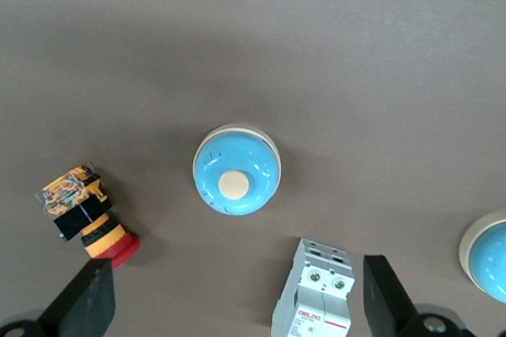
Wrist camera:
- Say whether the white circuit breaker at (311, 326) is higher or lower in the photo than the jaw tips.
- lower
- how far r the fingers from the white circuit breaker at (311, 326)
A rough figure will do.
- 14 cm
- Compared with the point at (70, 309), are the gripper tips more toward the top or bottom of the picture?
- top
